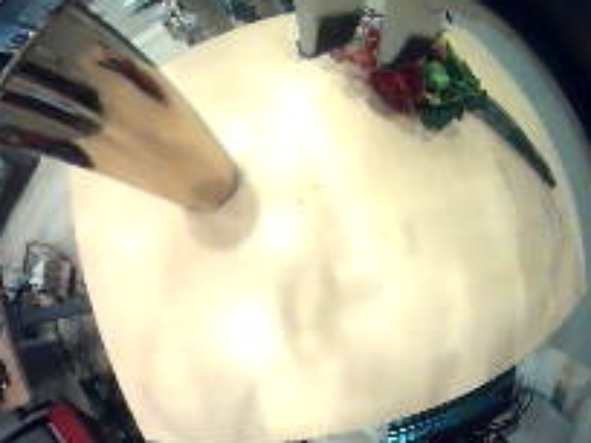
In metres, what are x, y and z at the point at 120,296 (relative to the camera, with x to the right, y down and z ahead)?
(-0.320, 0.121, 0.298)

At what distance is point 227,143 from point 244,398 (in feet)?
1.36

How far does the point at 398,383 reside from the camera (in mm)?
265

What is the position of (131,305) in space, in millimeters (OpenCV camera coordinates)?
(-289, 136, 294)

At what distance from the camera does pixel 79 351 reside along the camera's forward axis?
89.9cm

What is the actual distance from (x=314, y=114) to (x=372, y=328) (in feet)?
1.07

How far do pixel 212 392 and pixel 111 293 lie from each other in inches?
10.86

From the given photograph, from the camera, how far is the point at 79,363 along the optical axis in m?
0.87

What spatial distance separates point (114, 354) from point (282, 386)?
346 millimetres

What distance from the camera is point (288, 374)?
270mm

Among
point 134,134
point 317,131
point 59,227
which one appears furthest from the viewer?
point 59,227

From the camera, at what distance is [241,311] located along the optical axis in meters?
0.29

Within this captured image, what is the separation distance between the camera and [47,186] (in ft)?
4.25

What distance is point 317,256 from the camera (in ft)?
1.01

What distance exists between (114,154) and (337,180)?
27.2cm

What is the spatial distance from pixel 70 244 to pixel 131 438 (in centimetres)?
164.5

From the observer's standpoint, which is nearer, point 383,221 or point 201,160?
point 201,160

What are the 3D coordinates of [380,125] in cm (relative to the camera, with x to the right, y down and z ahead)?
(13.7, -15.4, 34.7)

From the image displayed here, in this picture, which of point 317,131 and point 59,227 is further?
point 59,227

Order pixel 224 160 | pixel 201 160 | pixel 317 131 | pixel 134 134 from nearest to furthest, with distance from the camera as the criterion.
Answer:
pixel 134 134, pixel 201 160, pixel 224 160, pixel 317 131

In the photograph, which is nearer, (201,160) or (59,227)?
(201,160)

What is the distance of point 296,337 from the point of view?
0.28 meters

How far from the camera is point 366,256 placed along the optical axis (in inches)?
12.03
